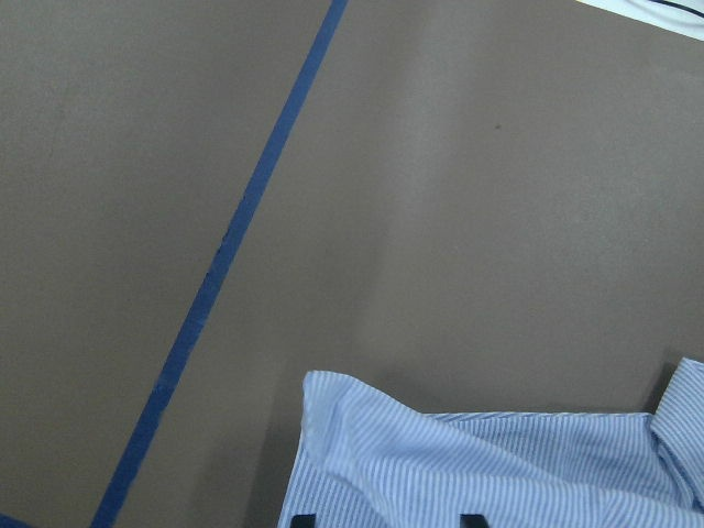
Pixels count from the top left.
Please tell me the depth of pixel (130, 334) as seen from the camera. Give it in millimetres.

~256 millimetres

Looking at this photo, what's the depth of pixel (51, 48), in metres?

~0.306 metres

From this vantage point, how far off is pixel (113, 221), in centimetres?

~27.4 centimetres

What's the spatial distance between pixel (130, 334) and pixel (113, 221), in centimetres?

~6.3 centimetres

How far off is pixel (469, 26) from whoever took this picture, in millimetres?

~330 millimetres

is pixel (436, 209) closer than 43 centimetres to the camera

yes

